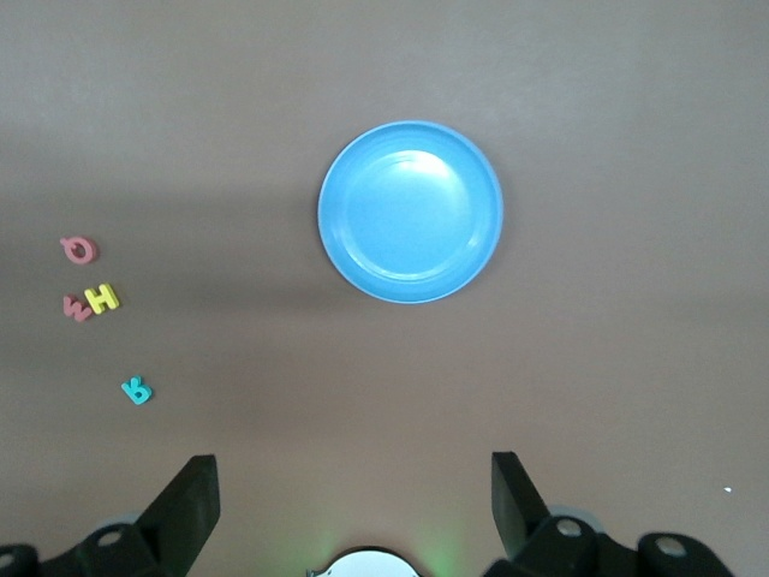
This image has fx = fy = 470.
wrist cam up-down from the gripper's centerline to the blue plate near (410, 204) ... 113 mm up
viewer distance to the blue plate ... 519 mm
the blue plate lateral offset from jaws ... 40 mm right
